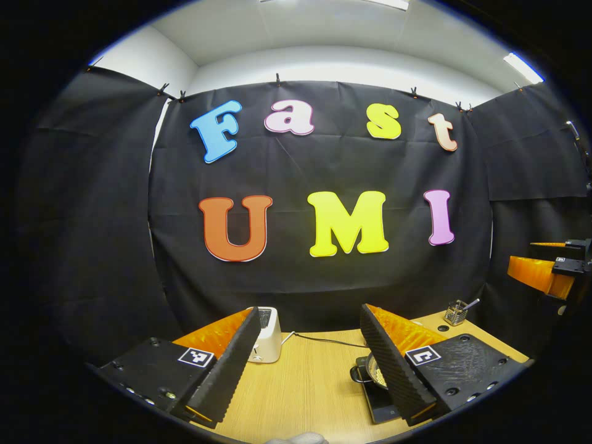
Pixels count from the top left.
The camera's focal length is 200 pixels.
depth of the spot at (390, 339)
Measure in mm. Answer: about 80 mm
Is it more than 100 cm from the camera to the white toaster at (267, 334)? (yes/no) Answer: no
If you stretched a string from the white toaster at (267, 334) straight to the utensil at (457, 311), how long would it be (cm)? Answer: about 69.1 cm
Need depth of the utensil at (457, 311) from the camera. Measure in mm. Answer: about 483 mm
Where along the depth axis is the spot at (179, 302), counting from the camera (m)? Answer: about 0.722 m
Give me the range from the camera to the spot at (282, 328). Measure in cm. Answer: about 71.4 cm
